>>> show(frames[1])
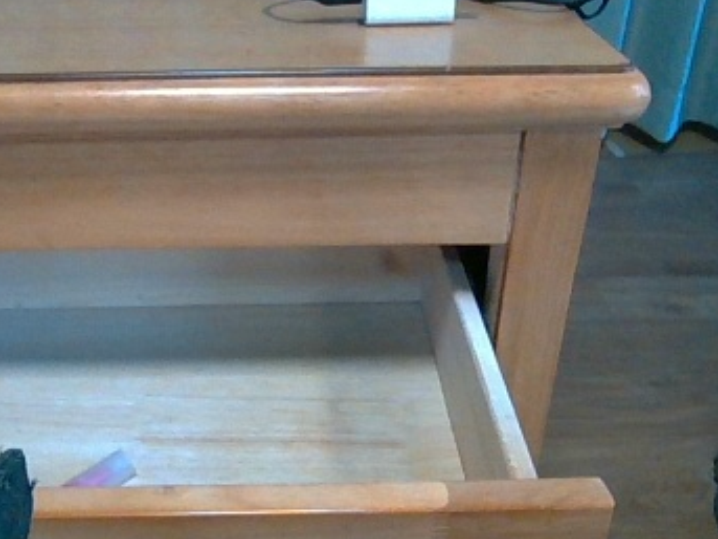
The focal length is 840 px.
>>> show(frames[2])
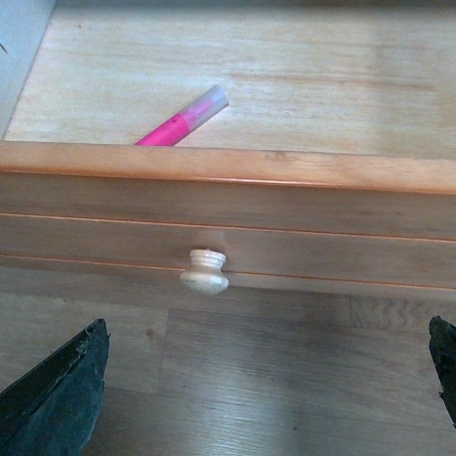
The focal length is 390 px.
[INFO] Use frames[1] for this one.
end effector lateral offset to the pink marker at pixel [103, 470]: 10 centimeters left
